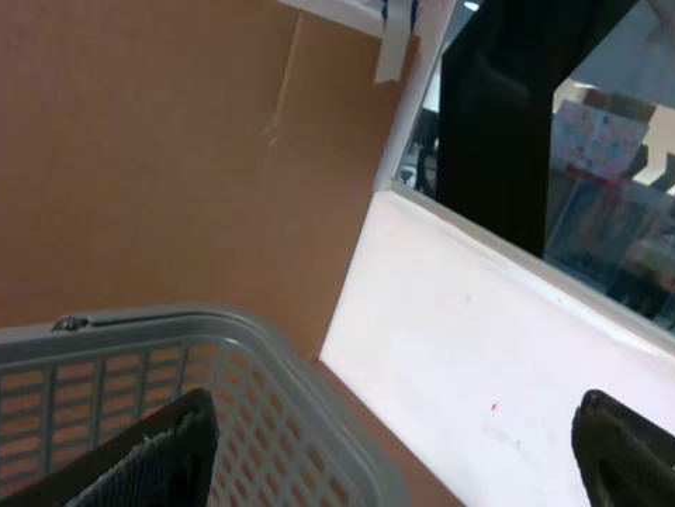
- the grey basket at pixel (47, 387) forward separation from fingertips along the approach axis (mm): 211
- the grey basket at pixel (47, 387) sideways distance from gripper (mm): left 281
